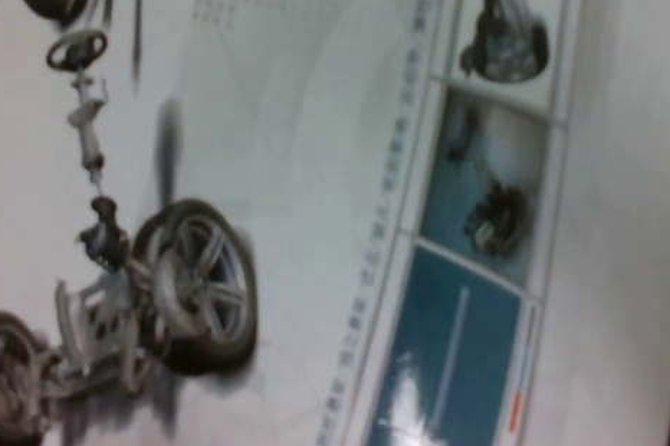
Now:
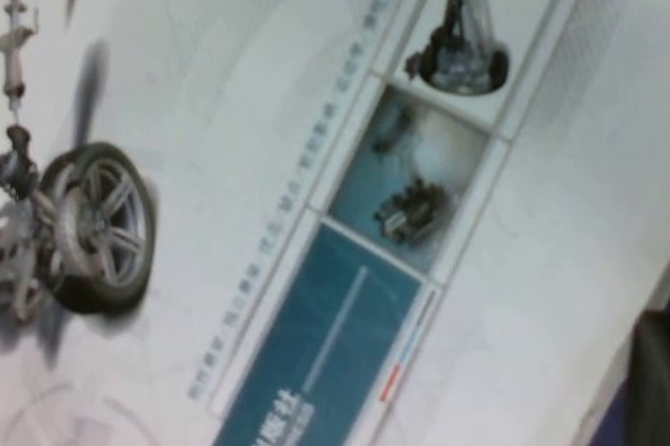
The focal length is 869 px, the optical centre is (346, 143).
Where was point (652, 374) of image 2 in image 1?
on the gripper
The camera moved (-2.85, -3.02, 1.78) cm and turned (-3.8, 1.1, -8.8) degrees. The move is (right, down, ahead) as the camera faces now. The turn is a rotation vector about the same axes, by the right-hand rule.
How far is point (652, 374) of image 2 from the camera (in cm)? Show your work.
In image 1: it moves with the camera, so can't triangulate
Depth by eye ≈ 10.7 cm
